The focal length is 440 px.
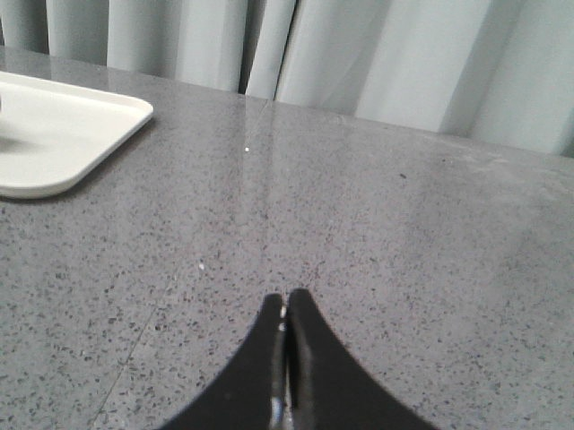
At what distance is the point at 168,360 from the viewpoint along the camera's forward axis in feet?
0.660

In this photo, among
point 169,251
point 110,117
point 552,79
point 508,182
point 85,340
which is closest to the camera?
point 85,340

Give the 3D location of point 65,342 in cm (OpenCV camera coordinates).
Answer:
(-9.8, 6.2, 20.1)

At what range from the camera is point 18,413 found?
0.552 feet

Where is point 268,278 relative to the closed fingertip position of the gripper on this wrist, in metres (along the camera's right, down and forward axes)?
(-0.012, 0.013, 0.150)

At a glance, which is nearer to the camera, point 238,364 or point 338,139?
point 238,364

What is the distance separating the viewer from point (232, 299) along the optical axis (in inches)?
9.62

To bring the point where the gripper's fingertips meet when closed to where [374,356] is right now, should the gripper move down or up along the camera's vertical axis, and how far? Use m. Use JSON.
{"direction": "down", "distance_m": 0.045}

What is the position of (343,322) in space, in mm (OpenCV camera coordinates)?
(33, 65, 243)

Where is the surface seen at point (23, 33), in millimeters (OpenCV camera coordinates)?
(-366, -241, 626)

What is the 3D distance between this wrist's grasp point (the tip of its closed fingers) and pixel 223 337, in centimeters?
11.3

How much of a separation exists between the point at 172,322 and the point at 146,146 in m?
0.226

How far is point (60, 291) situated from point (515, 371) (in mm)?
240

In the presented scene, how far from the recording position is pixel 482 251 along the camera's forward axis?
1.122 feet

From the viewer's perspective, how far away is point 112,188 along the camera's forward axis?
327mm

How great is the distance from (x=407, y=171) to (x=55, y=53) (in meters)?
0.514

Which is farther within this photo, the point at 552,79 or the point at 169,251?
the point at 552,79

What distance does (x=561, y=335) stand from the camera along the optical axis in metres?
0.268

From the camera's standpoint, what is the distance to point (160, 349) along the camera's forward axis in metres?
0.206

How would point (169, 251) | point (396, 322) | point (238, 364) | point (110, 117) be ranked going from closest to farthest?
point (238, 364), point (396, 322), point (169, 251), point (110, 117)

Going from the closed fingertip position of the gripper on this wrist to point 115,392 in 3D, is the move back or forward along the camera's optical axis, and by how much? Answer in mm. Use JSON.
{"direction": "forward", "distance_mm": 66}

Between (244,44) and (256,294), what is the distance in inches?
17.92

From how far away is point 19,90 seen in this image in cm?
47.0

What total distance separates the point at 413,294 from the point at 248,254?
107 millimetres

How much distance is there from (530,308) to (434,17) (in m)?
0.403

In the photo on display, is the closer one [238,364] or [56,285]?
[238,364]

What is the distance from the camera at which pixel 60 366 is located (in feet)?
0.620
